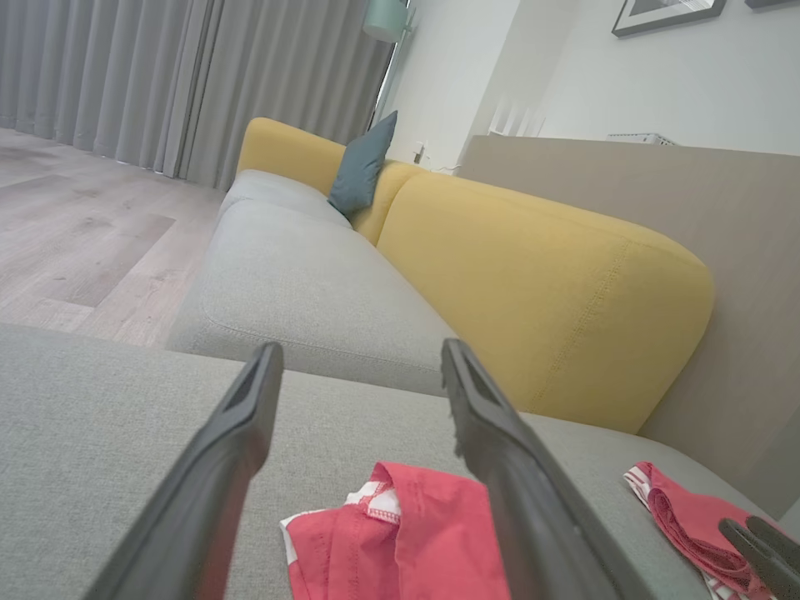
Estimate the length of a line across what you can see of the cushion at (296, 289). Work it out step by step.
Real size ≈ 51.6 cm
Opposite edges: (200, 273), (436, 313)
Size in the image = √((436 - 200)² + (313 - 273)²) = 239 px
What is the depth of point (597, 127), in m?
1.481
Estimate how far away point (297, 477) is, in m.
0.309
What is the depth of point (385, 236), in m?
1.611
